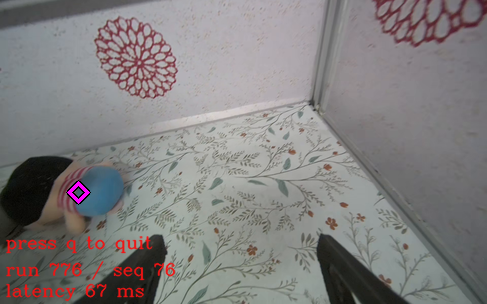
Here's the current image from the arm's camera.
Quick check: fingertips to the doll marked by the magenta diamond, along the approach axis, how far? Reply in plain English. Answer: 0.158 meters more.
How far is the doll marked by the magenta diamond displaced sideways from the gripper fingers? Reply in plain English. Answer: That's 0.274 meters left.
